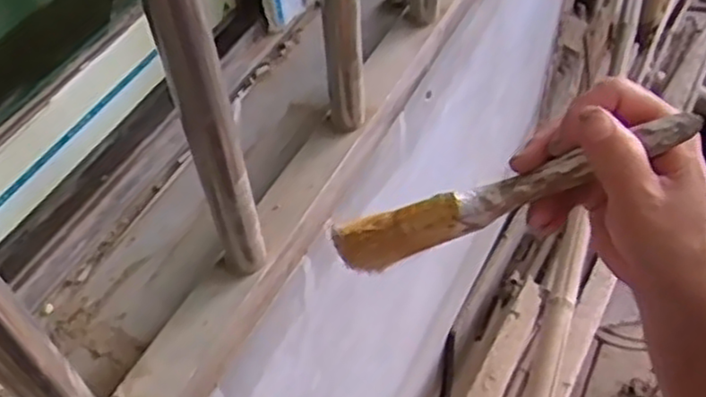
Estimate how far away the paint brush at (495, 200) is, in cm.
34.5
